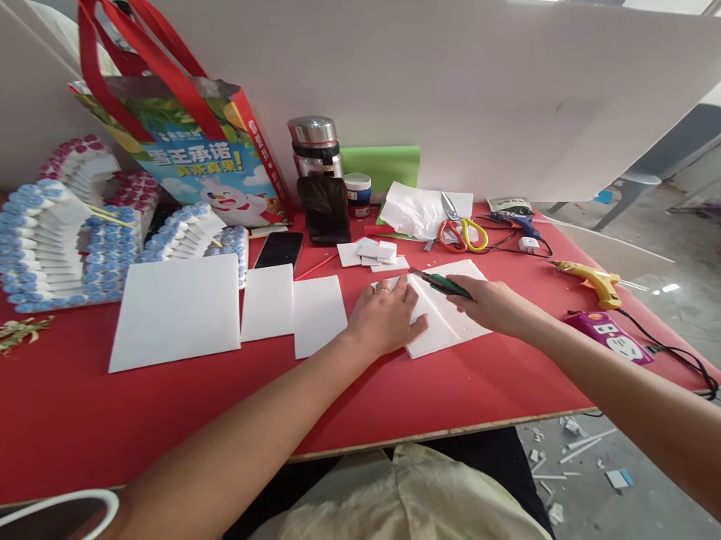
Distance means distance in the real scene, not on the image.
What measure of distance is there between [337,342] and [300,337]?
0.095m

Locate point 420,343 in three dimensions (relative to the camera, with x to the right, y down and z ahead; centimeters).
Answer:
(8.5, 13.9, 32.1)

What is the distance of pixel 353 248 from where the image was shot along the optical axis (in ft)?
1.526

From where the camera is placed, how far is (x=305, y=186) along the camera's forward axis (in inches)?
33.92

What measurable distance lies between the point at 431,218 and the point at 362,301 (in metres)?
0.303

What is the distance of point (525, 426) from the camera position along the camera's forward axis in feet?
2.555

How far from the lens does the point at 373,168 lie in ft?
1.528

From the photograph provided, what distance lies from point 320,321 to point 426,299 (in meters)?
0.173

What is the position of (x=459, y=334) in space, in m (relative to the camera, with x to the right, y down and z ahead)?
(0.148, 0.127, 0.331)

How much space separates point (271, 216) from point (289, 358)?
35.4cm

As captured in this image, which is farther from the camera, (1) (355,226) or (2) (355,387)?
(1) (355,226)

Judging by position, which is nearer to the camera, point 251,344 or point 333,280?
point 251,344

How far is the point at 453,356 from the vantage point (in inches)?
12.32

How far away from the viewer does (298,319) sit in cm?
36.7

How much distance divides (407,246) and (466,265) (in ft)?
0.428

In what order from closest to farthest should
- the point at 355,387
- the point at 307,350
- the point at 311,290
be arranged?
the point at 355,387 → the point at 307,350 → the point at 311,290

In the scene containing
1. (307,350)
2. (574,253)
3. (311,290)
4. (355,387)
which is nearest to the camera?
(355,387)

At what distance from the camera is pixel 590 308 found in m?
0.358

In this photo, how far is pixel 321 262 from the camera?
0.449m

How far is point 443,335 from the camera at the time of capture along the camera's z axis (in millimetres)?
328

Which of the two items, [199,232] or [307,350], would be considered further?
[199,232]

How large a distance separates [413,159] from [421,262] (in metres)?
0.254

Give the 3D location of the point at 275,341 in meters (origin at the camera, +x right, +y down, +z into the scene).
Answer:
(-0.119, 0.135, 0.345)
